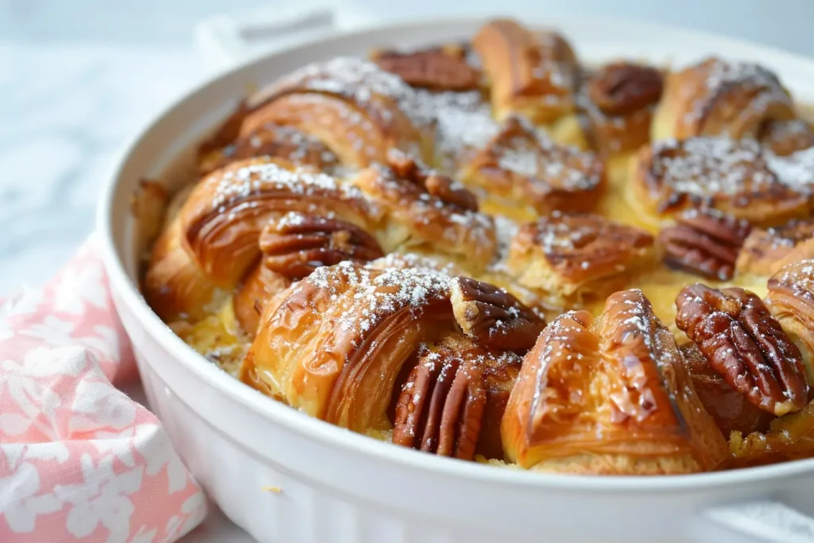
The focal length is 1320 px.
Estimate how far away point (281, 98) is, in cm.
41.4
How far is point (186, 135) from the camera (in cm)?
43.3
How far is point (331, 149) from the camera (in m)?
0.397
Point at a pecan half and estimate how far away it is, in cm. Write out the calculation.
Location: (744, 345)
Edge pixels: (687, 286), (804, 405)
Size in the image = √((804 − 687)² + (405 − 286)²) = 167 px
True size ≈ 3.9 cm
Distance from the camera = focal length × true size / size in the image = 1320 × 3.9 / 167 = 30.8 cm
